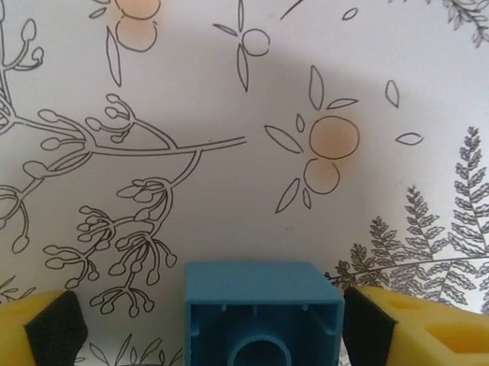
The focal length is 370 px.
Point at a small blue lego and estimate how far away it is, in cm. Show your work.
Location: (262, 319)
Edge pixels: (185, 327), (341, 327)
Apparent size = 341 - 185 = 156 px
True size ≈ 3.1 cm
Depth = focal length × true size / apparent size = 370 × 3.1 / 156 = 7.4 cm
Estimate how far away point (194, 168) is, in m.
0.090
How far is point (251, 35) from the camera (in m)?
0.087
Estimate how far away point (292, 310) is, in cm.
8.0
